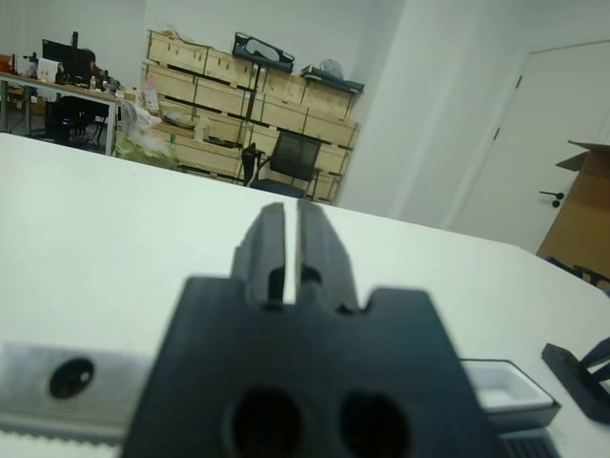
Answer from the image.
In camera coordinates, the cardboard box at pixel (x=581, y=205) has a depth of 1.59 metres.
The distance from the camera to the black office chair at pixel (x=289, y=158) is 2.50 metres.
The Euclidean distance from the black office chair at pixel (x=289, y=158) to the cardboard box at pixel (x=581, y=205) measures 1.99 metres.
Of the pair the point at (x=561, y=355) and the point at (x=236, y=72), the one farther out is the point at (x=236, y=72).
